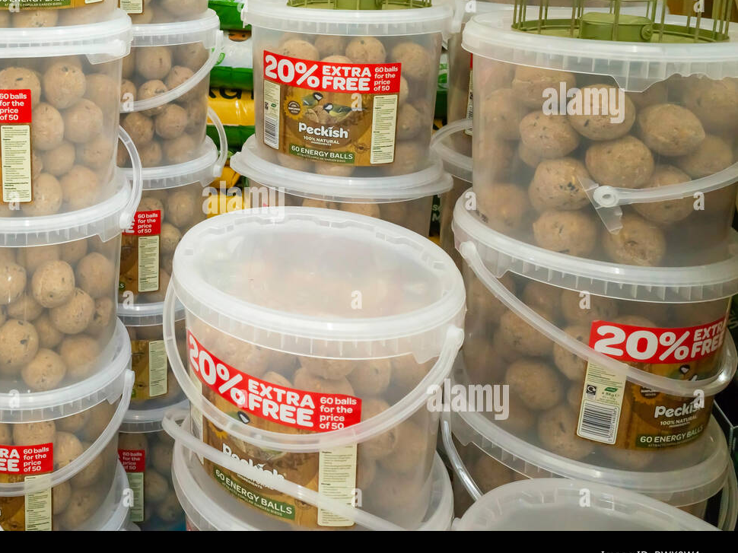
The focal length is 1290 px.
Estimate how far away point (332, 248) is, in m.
1.356
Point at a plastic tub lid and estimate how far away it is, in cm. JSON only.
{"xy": [326, 262], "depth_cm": 135.4}
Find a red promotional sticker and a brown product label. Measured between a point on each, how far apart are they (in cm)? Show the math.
Red promotional sticker: at (273, 396), depth: about 114.9 cm
Brown product label: at (282, 421), depth: about 115.2 cm
Difference across the image: about 2.4 cm
Depth difference = 115.2 - 114.9 = 0.3 cm
Total distance = sqrt(difference across the image^2 + depth difference^2) = sqrt(2.4^2 + 0.3^2) = 2.4 cm
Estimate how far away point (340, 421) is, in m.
1.142
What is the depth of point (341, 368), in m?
1.138
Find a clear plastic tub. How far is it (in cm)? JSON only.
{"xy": [316, 359], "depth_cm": 113.6}
